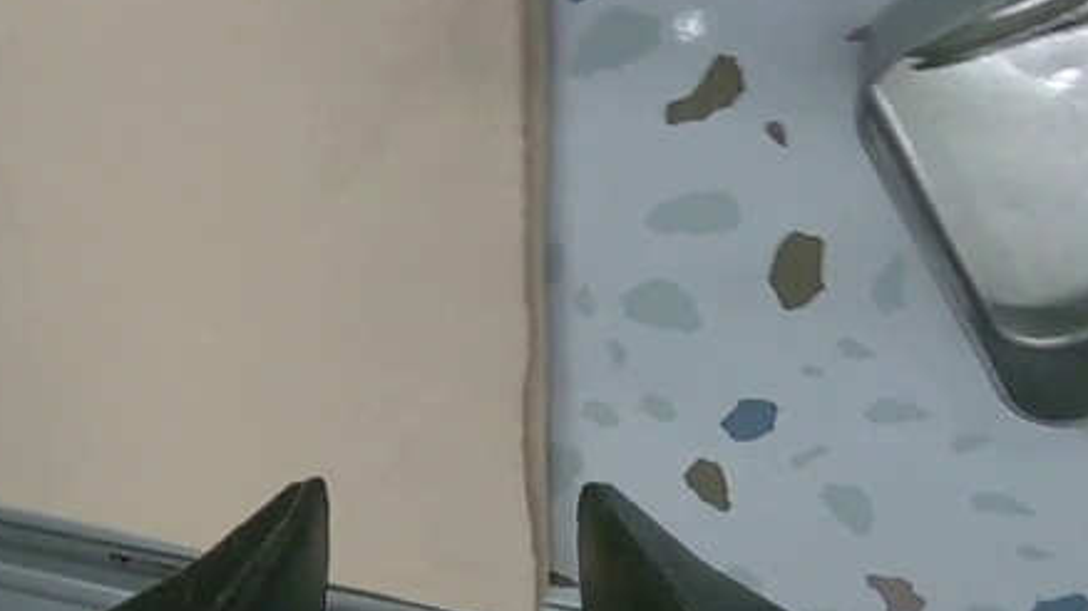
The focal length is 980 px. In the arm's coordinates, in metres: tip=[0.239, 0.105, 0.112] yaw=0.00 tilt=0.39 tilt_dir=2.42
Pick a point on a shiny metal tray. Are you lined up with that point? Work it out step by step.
Shiny metal tray: pixel (1049, 140)
Spot straight below the gripper: (587, 204)
Offset right in the image ≈ 0.091 m
Offset up in the image ≈ 0.028 m
Image right, in the arm's axes = (cos(yaw), sin(yaw)) = (cos(0.00), sin(0.00)) = (1.000, 0.000)
Image up, in the arm's axes = (-sin(yaw), cos(yaw)) = (0.000, 1.000)
Move = offset right · image right + offset up · image up = 0.091 · (1.000, 0.000) + 0.028 · (0.000, 1.000) = (0.091, 0.028) m
Target = tip + move = (0.239, 0.105) + (0.091, 0.028) = (0.330, 0.133) m
Distance to move = √(0.091² + 0.028²) = 0.095 m
Lined up (within 0.02 m)? 0.095 ≥ 0.02, so no
